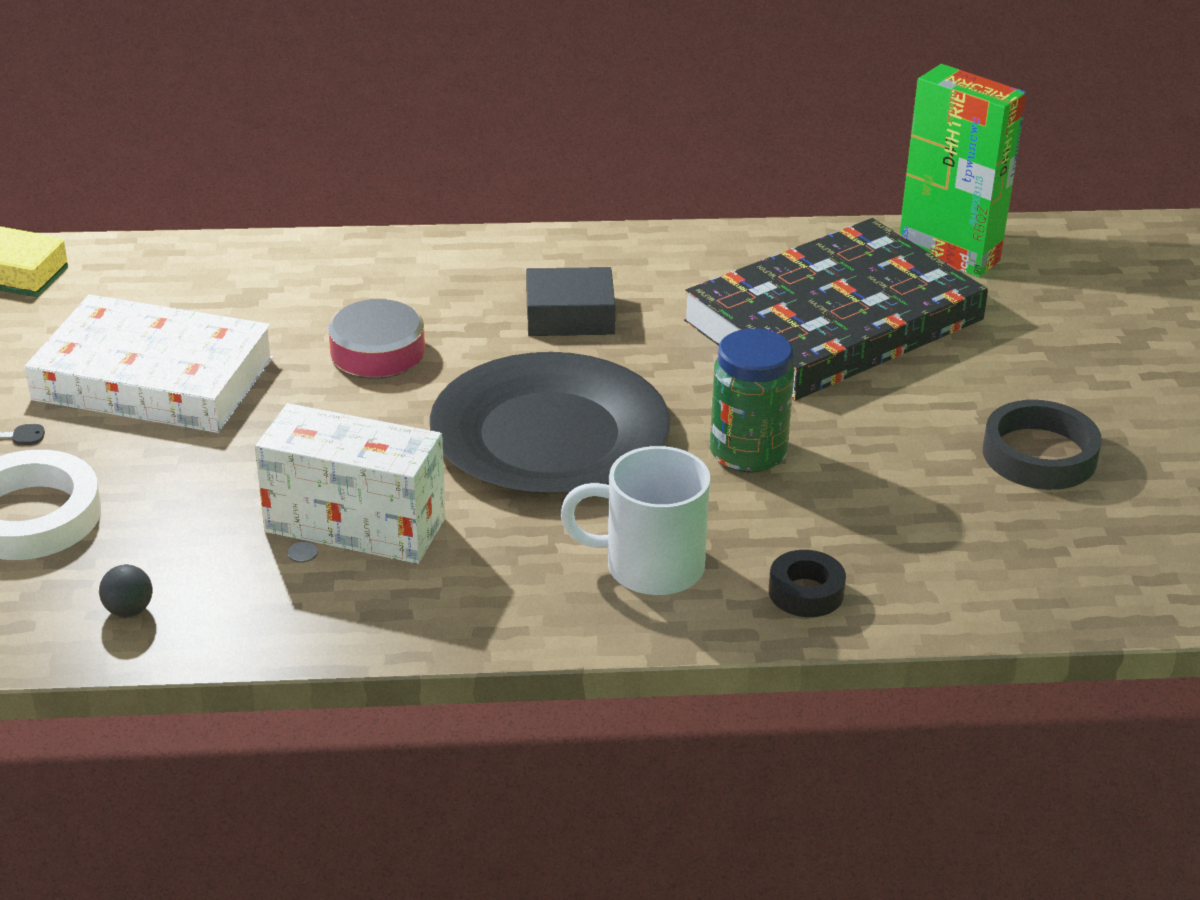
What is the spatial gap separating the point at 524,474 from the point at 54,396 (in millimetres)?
422

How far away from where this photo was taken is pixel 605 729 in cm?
231.9

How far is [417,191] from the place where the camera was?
3340 mm

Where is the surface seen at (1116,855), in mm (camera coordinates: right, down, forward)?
(566, 444, 2173)

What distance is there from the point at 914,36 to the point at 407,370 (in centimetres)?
236.0

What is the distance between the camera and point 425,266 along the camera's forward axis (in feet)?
6.265

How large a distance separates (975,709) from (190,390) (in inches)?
43.42

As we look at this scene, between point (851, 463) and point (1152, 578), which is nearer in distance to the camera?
point (1152, 578)

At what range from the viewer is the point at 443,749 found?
228.9cm

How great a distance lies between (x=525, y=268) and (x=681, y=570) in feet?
1.618

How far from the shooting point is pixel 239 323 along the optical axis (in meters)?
1.760

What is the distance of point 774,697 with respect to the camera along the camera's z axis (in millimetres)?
2366

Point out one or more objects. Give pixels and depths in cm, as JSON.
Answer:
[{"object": "coin", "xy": [302, 552], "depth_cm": 155.7}, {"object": "book", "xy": [150, 363], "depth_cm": 170.7}]

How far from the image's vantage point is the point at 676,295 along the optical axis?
73.77 inches

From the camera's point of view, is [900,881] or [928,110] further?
[900,881]

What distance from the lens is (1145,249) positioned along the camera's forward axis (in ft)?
6.412

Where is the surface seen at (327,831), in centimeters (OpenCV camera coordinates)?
(-30.0, 42.0, 218.5)

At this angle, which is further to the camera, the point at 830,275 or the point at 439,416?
the point at 830,275
